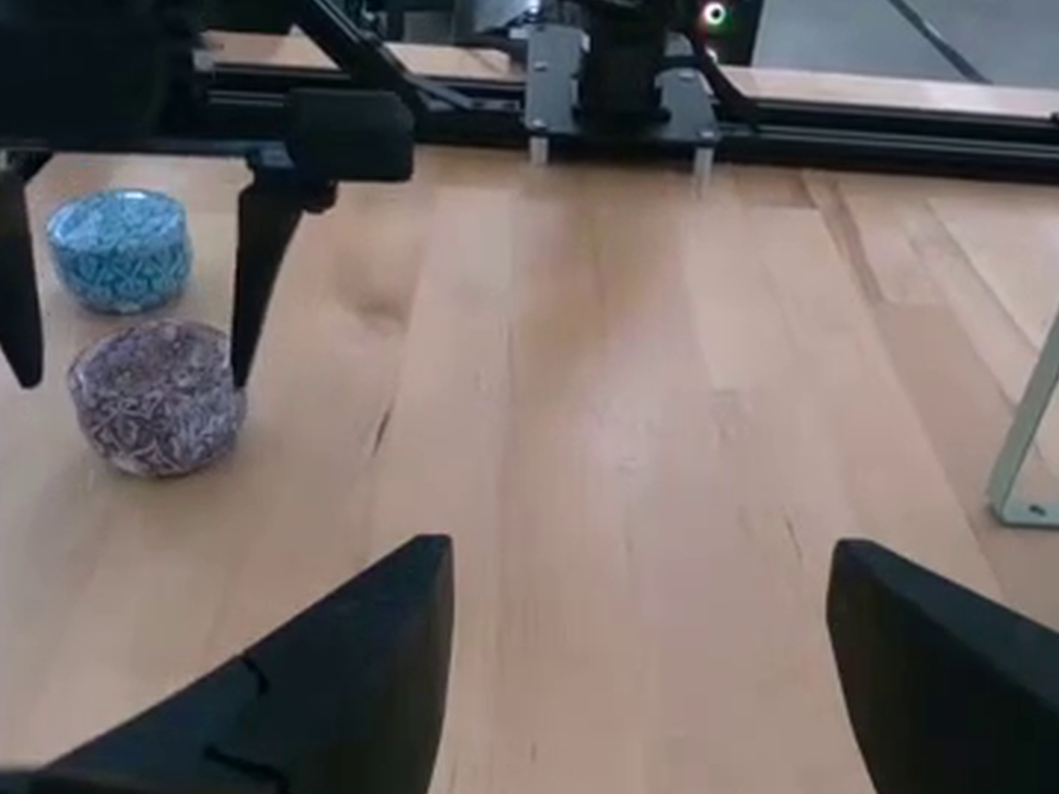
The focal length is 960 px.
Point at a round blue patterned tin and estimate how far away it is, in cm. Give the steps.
Position in the image: (116, 228)
Edges: (53, 265), (186, 238)
Size in the image = √((186 - 53)² + (265 - 238)²) = 136 px
Actual size ≈ 5.9 cm
Distance from the camera = focal length × actual size / size in the image = 960 × 5.9 / 136 = 41.6 cm
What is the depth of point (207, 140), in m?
0.304
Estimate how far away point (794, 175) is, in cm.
63.2
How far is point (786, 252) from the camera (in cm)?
54.8
